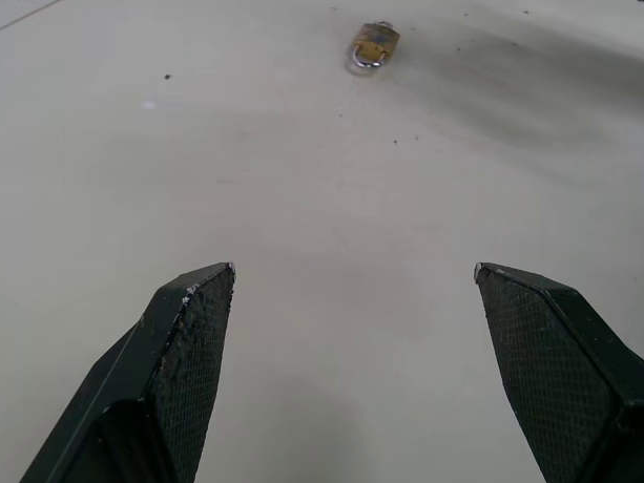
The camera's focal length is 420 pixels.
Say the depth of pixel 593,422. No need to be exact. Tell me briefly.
Estimated at 6 cm.
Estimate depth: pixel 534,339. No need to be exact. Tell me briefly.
8 cm or so.
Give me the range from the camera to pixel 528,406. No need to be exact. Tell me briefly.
Maybe 8 cm.
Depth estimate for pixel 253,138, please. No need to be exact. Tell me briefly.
19 cm from the camera.
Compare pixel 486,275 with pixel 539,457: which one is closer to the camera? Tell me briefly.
Pixel 539,457, by the look of it.
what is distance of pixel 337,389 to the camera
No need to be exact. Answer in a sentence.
Pixel 337,389 sits about 12 cm away.
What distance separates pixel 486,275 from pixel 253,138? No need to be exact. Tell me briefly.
13 cm or so.
